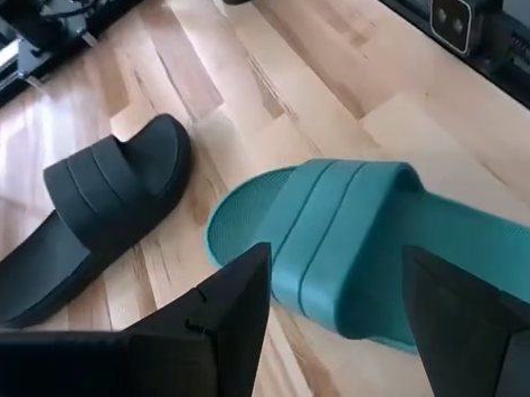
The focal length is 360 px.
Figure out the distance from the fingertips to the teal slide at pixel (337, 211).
4.0 inches
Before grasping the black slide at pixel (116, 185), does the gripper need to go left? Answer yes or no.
yes
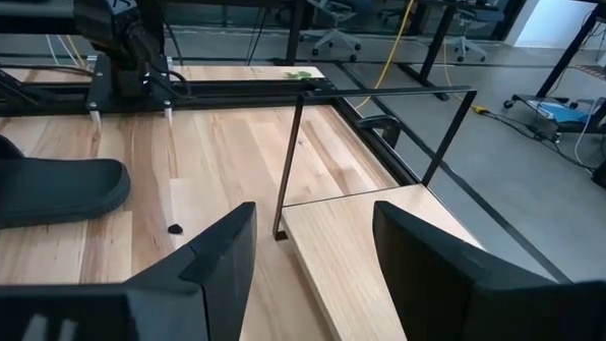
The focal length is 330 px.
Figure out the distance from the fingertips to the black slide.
14.6 inches
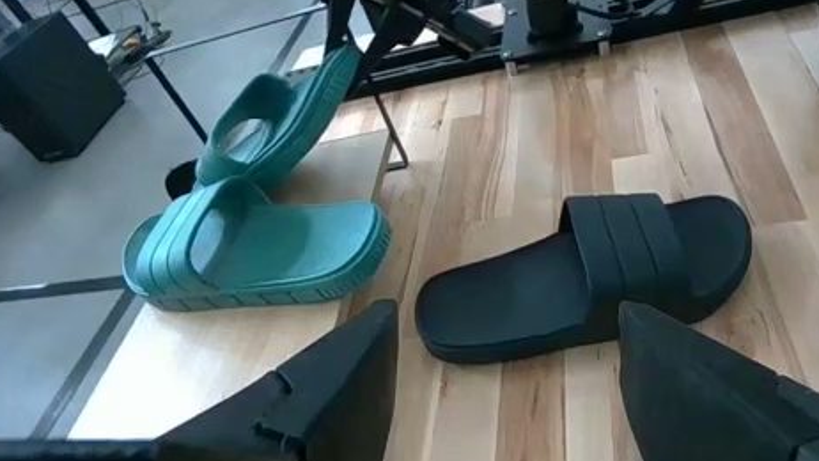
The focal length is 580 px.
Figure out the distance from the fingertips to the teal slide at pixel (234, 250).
16.5 inches
